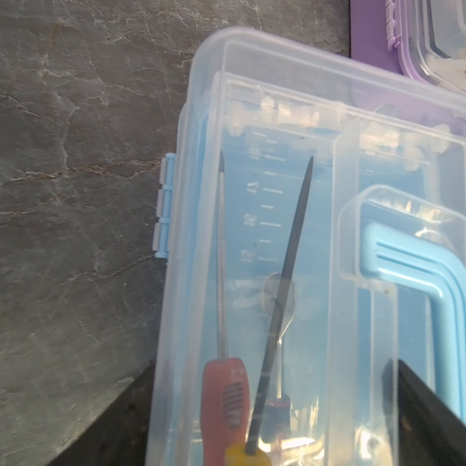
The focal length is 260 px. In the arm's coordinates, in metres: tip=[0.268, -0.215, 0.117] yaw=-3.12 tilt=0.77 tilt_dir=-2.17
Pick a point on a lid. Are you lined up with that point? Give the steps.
Lid: at (382, 258)
Where the gripper would land if lowered straight down: (194, 323)
Offset right in the image ≈ 0.027 m
Offset up in the image ≈ 0.040 m
Image right, in the arm's axes = (cos(yaw), sin(yaw)) = (cos(-3.12), sin(-3.12)) = (-1.000, -0.022)
Image up, in the arm's axes = (-sin(yaw), cos(yaw)) = (0.022, -1.000)
Move = offset right * image right + offset up * image up = 0.027 * (-1.000, -0.022) + 0.040 * (0.022, -1.000) = (-0.026, -0.041) m
New position = tip + move = (0.268, -0.215) + (-0.026, -0.041) = (0.242, -0.256) m
Distance to move = sqrt((-0.026)^2 + (-0.041)^2) = 0.049 m
Lined up (within 0.02 m)? 0.049 >= 0.02, so no
